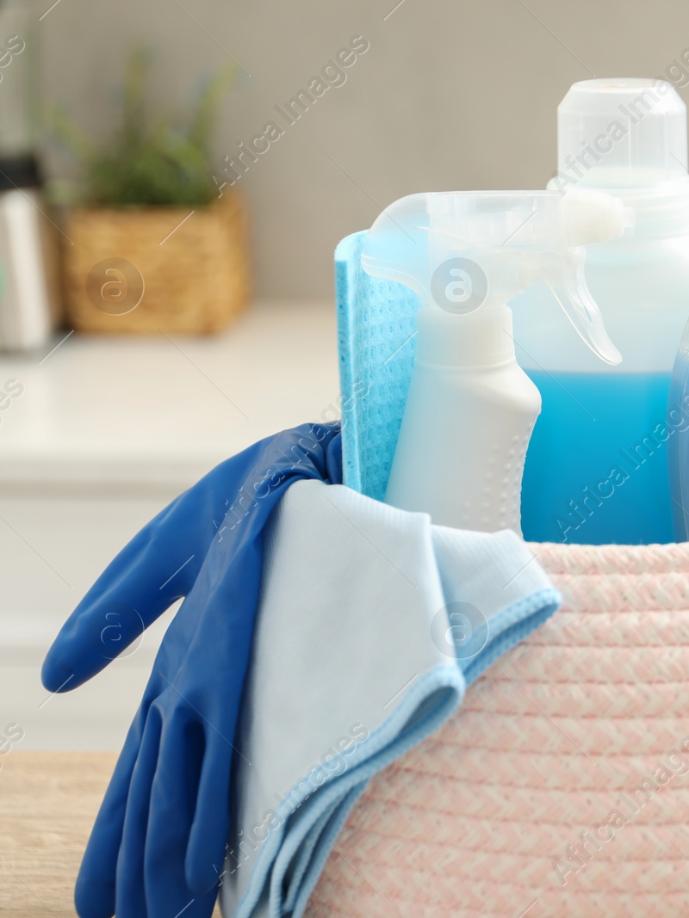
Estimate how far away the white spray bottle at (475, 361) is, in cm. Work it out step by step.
Endpoints: (494, 191), (494, 532)
True size ≈ 13.6 cm
Size in pixels = 532 - 191 = 341 px
Focal length ≈ 3630 px
Depth = focal length × true size / size in pixels = 3630 × 13.6 / 341 = 144.8 cm
